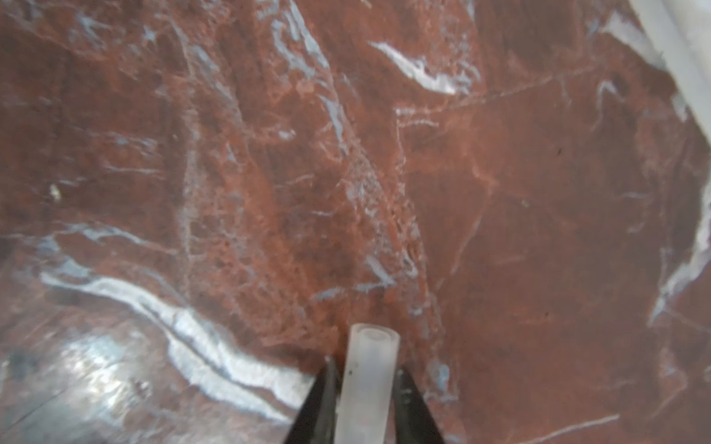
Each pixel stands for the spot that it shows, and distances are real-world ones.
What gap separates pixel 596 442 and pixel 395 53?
0.152 m

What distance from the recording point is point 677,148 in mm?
111

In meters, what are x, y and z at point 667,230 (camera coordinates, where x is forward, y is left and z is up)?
(0.110, -0.121, -0.003)

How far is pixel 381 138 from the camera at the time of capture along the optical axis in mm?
101

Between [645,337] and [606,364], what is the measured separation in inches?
0.74

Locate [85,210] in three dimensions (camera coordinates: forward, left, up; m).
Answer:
(0.093, 0.083, 0.004)

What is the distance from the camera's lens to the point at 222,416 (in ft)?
0.319

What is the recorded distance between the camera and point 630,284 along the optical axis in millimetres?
109

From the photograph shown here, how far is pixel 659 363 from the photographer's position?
0.363ft

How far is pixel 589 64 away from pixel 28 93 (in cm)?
18.9

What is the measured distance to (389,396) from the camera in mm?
98

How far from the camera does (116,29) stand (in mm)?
93

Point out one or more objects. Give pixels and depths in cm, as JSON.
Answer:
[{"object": "translucent pen cap", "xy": [365, 392], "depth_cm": 9.7}]

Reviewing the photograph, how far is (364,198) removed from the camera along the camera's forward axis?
10.0 centimetres

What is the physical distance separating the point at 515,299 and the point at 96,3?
16.6 cm
